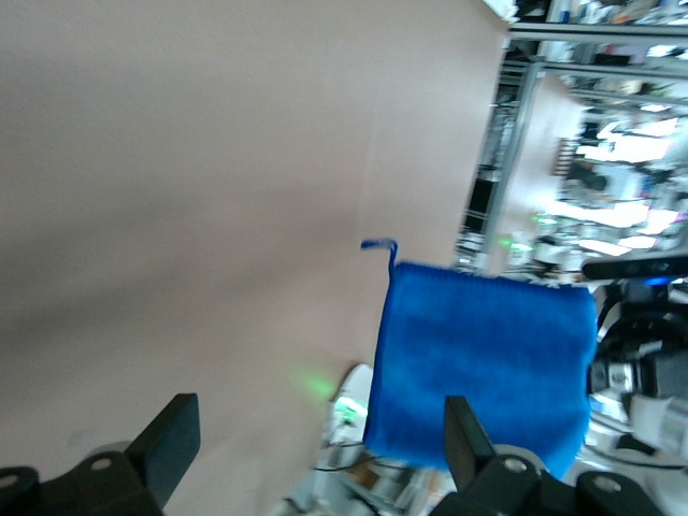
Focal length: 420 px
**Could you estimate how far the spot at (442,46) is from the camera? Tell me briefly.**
Roughly 96.5 cm from the viewpoint.

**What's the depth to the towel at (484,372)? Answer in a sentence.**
It's 24.5 cm away.

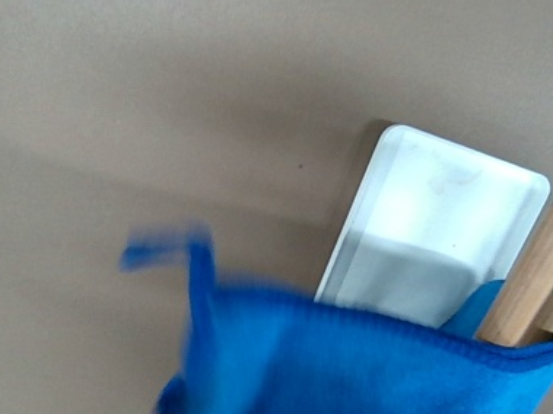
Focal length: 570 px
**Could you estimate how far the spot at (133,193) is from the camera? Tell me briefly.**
Roughly 32.3 cm from the viewpoint.

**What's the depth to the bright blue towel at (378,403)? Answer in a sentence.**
It's 19.1 cm away.

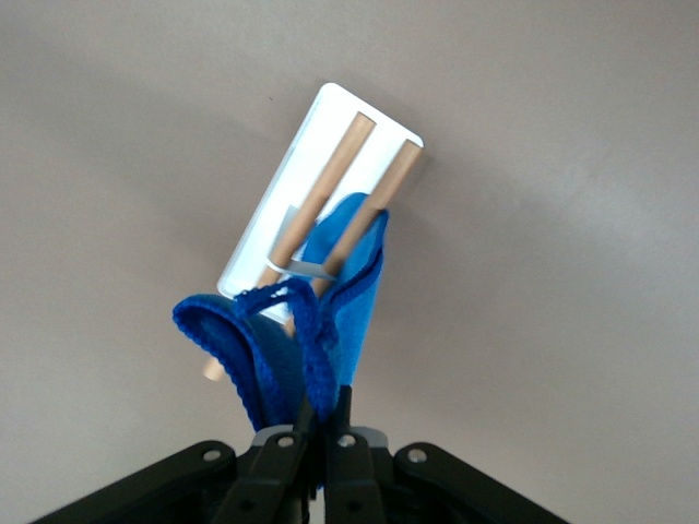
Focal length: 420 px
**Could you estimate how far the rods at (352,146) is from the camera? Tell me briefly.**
Roughly 26.8 cm from the viewpoint.

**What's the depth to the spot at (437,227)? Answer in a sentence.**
It's 43.2 cm away.

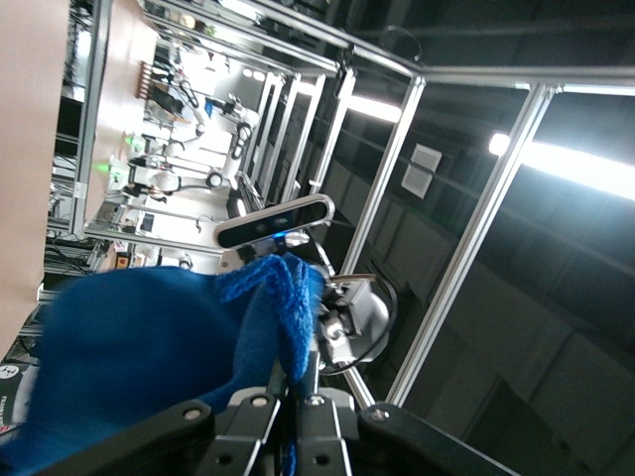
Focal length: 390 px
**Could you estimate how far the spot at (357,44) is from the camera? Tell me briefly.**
Roughly 123.7 cm from the viewpoint.

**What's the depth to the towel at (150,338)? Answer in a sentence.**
It's 18.1 cm away.

